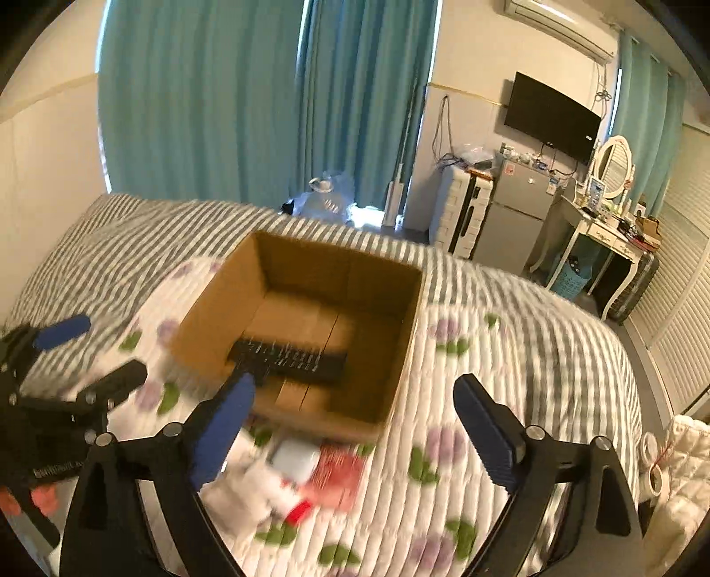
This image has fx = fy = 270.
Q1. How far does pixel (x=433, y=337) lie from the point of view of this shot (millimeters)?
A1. 353

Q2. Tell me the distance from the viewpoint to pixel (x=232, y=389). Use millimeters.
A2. 89

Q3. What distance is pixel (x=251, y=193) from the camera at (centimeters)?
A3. 154.1

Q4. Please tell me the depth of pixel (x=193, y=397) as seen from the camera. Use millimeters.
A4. 282

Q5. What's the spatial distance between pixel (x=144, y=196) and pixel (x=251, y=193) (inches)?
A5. 30.6

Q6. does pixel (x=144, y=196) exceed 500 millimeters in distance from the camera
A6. Yes

